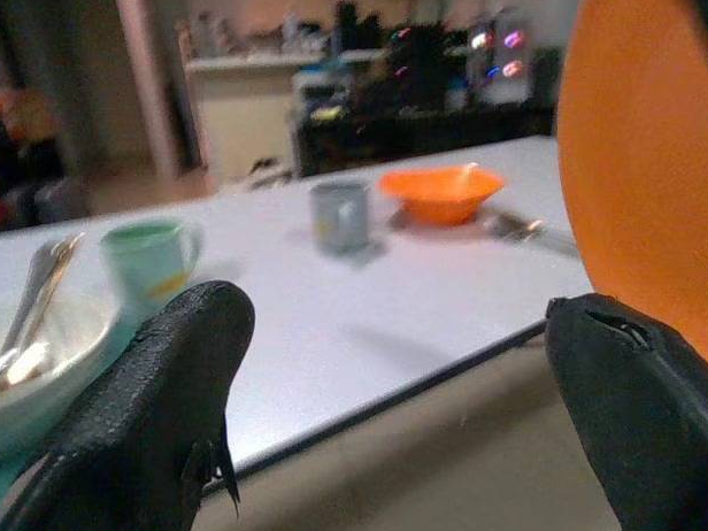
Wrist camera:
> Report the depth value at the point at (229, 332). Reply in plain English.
The camera is separated from the point at (229, 332) by 9.0 cm.
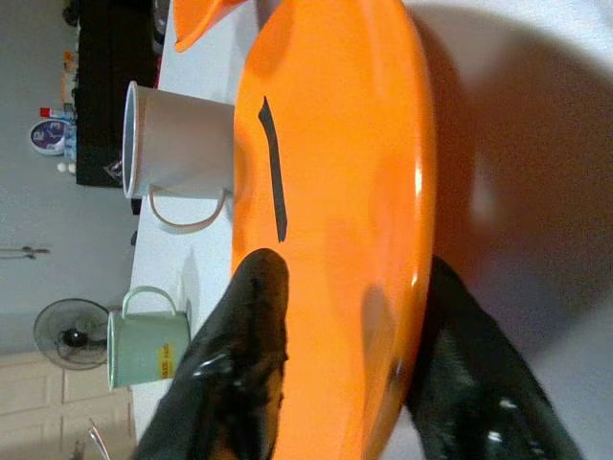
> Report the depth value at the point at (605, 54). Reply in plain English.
The camera is separated from the point at (605, 54) by 8.7 cm.
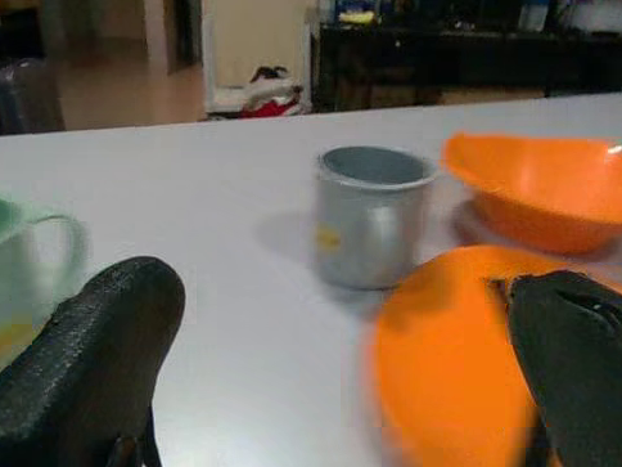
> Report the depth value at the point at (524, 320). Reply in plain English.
The camera is separated from the point at (524, 320) by 9.6 cm.
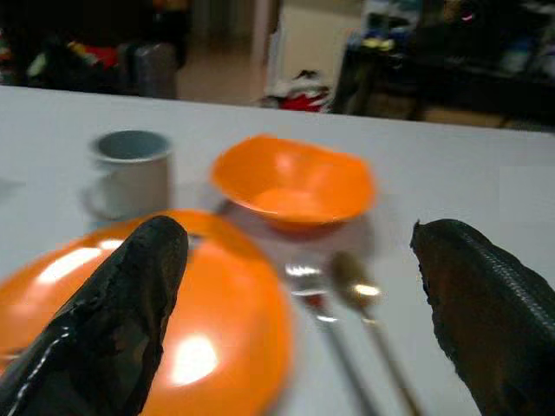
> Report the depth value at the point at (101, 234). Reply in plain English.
The camera is separated from the point at (101, 234) by 33.9 cm.
